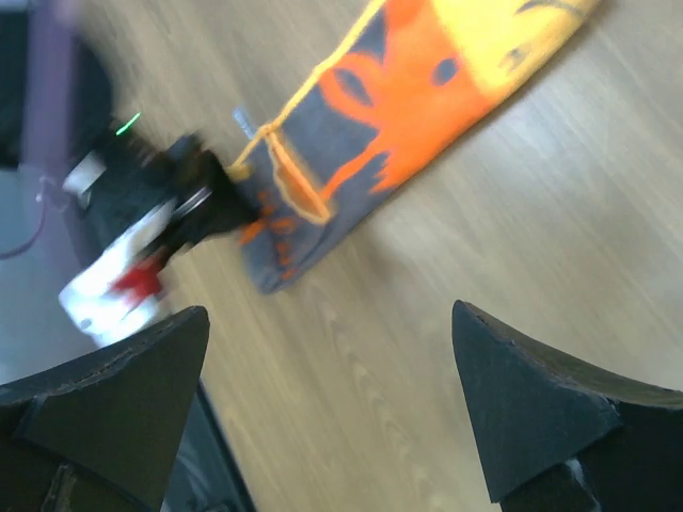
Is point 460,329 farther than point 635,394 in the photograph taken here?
Yes

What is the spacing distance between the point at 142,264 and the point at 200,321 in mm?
117

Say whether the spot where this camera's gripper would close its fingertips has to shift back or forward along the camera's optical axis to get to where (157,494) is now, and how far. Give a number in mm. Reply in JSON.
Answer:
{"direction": "back", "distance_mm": 41}

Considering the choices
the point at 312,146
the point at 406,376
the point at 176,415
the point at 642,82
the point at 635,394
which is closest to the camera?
the point at 635,394

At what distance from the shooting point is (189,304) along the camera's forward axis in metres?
0.462

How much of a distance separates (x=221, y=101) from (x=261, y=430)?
1.076 feet

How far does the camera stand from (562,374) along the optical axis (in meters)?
0.082

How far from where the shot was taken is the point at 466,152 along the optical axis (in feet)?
0.945

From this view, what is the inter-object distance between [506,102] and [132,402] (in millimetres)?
270

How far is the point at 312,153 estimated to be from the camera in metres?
0.353

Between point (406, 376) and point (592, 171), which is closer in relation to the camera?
point (592, 171)

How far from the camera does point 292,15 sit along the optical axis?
0.368 meters

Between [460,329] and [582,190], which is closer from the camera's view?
[460,329]

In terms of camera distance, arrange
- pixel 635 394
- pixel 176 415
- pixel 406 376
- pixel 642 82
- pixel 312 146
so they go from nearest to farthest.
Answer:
pixel 635 394, pixel 176 415, pixel 642 82, pixel 406 376, pixel 312 146

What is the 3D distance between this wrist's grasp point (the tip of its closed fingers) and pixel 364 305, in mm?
191

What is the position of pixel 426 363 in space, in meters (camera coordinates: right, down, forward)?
(0.061, 0.076, 0.310)

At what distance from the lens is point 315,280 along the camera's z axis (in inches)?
14.37

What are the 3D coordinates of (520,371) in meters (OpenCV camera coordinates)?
(0.039, 0.025, 0.092)

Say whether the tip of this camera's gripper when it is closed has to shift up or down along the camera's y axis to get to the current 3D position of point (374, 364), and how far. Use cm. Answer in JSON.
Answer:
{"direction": "down", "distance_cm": 6.4}

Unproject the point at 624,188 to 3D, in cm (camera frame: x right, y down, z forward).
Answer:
(16.0, -4.0, 23.7)

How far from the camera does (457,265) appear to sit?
29.5cm

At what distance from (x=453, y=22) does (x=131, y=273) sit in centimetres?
25.7

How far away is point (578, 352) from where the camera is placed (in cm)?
25.4

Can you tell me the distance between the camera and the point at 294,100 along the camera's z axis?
0.362m

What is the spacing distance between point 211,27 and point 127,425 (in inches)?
17.34

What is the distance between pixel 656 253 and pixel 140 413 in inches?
10.25

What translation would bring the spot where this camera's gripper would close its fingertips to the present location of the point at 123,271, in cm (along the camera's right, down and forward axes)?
(-11.4, -1.3, 7.8)
